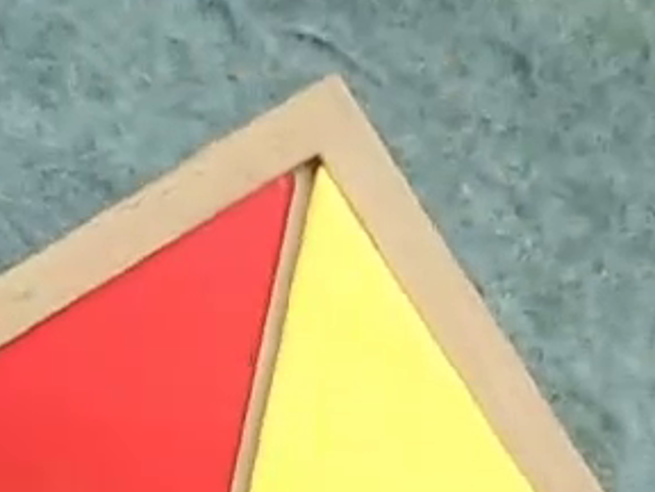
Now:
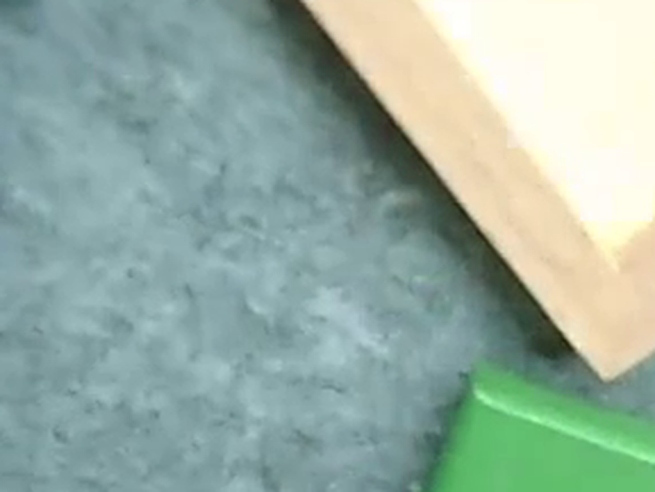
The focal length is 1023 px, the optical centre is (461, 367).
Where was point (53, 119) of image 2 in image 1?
out of view
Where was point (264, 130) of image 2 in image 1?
out of view
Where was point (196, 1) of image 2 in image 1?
out of view
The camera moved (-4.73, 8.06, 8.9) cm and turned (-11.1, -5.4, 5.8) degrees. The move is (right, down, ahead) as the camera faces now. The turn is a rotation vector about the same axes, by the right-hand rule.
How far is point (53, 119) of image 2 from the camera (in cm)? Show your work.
In image 1: out of view, so can't triangulate
Depth by eye ≈ 12.1 cm
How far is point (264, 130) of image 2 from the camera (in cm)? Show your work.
In image 1: out of view, so can't triangulate
Depth by eye ≈ 12.1 cm
